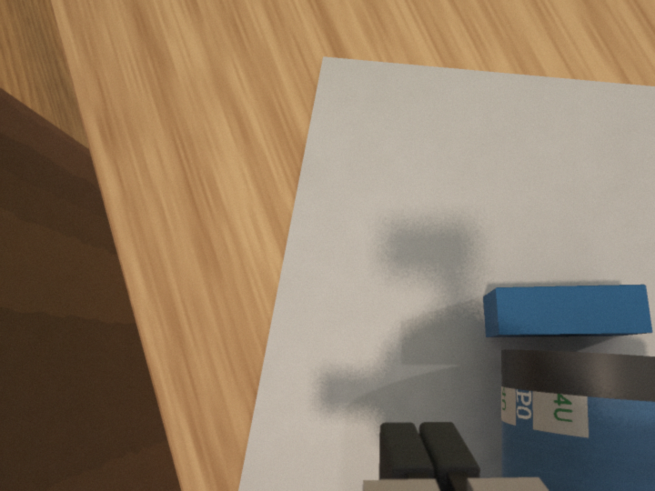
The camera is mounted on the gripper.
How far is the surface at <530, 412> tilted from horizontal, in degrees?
56°
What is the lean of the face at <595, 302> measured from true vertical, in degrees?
90°
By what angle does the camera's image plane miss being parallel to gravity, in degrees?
76°
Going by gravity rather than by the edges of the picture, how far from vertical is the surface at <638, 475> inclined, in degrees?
89°
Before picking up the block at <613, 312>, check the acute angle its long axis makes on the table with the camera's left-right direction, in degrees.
0°
